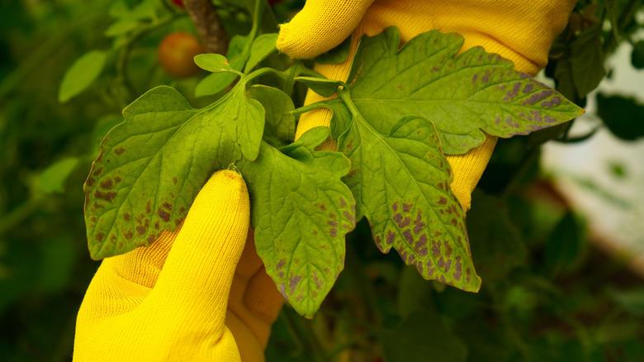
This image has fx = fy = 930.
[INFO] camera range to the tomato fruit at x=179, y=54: 47.5 cm
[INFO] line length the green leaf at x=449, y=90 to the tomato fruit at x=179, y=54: 16.7 cm
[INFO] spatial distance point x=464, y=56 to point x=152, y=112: 12.4 cm
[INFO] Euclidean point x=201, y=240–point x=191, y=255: 0.7 cm
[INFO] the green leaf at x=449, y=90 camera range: 36.6 cm
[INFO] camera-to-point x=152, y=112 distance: 35.3 cm
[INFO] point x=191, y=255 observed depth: 35.5 cm
